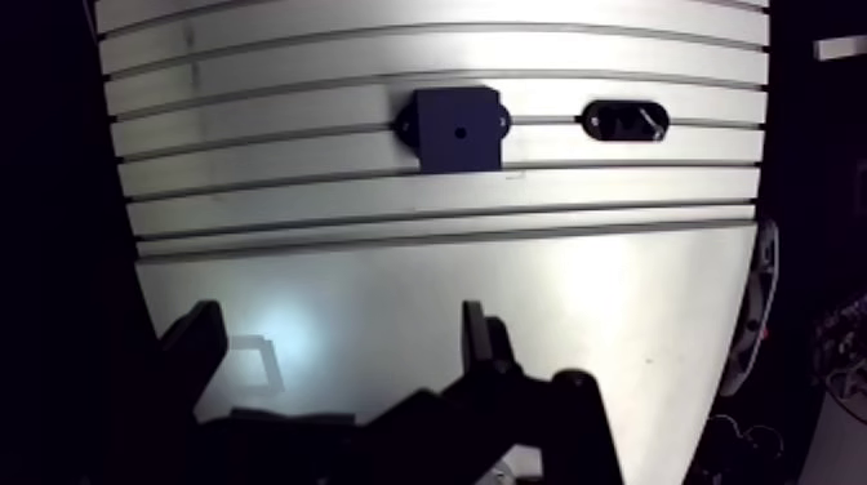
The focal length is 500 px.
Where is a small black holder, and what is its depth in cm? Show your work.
Pixel: (453, 123)
Edges: (449, 88), (453, 171)
Size in pixels = √((453 - 449)² + (171 - 88)²) = 83 px
Actual size ≈ 7.7 cm
Depth = focal length × actual size / size in pixels = 500 × 7.7 / 83 = 46.4 cm
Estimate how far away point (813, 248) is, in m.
1.660
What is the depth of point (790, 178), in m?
1.535
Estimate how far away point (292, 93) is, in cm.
47.8
